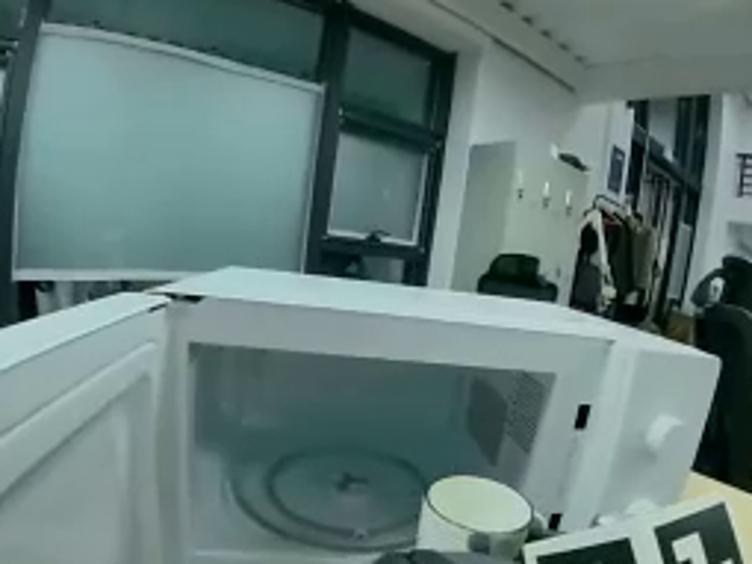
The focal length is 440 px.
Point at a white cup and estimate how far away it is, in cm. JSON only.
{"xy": [473, 515], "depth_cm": 30.3}
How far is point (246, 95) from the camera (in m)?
2.248
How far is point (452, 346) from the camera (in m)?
0.319
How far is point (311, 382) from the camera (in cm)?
58.9
